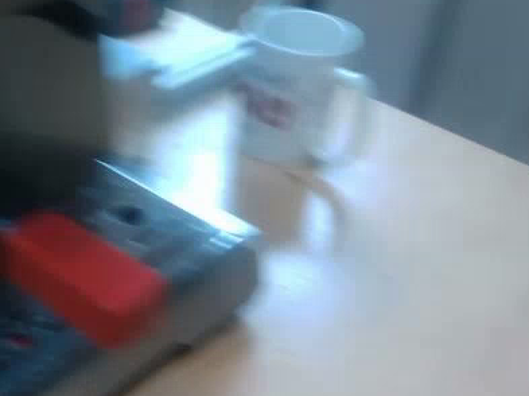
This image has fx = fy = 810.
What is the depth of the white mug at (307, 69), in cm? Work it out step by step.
Real span ≈ 11.6 cm
Edges: (303, 161), (310, 11)
Apparent span = √((310 - 303)² + (161 - 11)²) = 150 px
Distance from the camera = focal length · real span / apparent span = 810 · 11.6 / 150 = 62.6 cm
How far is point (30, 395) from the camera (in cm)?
37.2
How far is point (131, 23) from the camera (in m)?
0.782
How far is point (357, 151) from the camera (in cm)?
66.4
